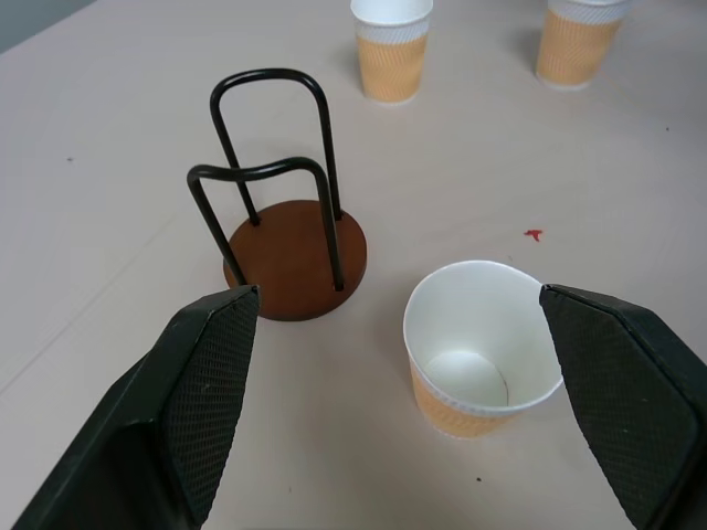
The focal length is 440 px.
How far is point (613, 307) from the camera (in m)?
0.079
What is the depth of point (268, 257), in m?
0.324
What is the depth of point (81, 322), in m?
0.318
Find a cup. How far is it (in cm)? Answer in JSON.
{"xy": [391, 27], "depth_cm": 35.7}
